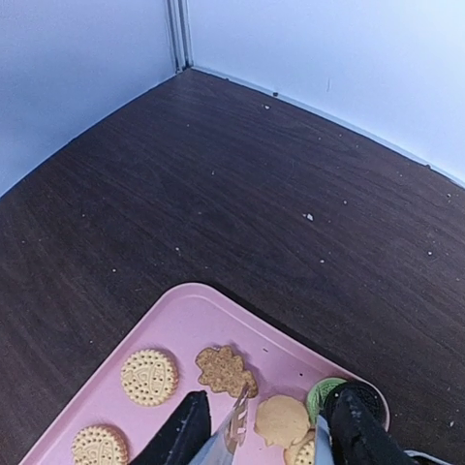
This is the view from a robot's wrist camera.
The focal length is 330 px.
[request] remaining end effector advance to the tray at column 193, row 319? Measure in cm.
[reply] Estimated 15.8 centimeters.
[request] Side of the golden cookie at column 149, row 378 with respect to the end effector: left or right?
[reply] The golden cookie at column 149, row 378? left.
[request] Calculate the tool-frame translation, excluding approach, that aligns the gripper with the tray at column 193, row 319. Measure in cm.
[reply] To center the tray at column 193, row 319 on the tool axis, the gripper moves 6.5 centimeters to the left and 9.5 centimeters down.
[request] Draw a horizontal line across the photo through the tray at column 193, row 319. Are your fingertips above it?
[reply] No.
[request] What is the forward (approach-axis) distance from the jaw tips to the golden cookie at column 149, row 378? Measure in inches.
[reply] Something like 4.1 inches.
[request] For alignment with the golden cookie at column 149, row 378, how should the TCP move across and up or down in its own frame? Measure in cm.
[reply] Go 9.5 centimeters to the left and 11.6 centimeters down.
